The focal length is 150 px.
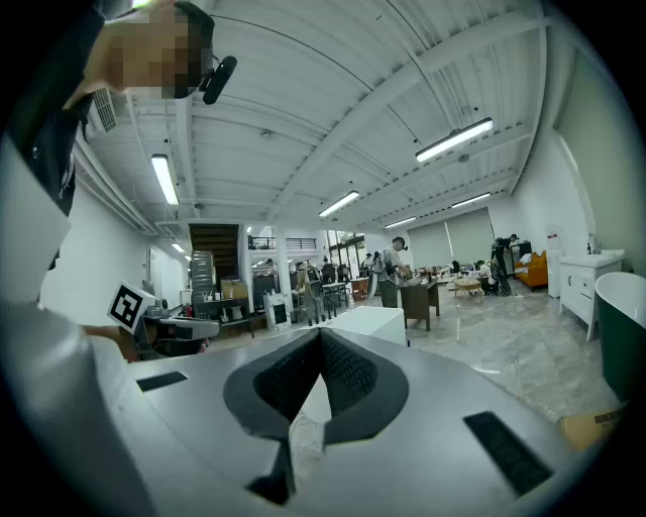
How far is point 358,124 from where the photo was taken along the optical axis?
4.463 ft

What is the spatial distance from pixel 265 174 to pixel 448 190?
464.5 cm

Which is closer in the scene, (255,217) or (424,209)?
(255,217)

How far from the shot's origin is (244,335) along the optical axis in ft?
9.36

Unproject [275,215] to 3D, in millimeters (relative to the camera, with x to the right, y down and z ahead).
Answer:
(-1286, -1048, 3941)

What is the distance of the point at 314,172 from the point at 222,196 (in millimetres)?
1888

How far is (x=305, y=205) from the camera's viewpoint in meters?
3.68

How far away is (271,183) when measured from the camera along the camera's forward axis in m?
2.58

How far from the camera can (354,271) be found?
5.47 m

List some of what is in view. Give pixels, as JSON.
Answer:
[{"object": "bathtub", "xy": [628, 338]}]

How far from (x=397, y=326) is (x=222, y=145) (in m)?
3.13

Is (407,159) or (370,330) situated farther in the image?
(407,159)

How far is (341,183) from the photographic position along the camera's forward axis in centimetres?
291.0

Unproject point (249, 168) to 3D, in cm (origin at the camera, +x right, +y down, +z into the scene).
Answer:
(-114.7, -135.9, 207.6)

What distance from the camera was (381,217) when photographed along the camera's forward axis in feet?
17.29

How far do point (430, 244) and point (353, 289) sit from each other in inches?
126.54

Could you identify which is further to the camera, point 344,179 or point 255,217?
point 255,217

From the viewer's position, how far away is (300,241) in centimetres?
534.0
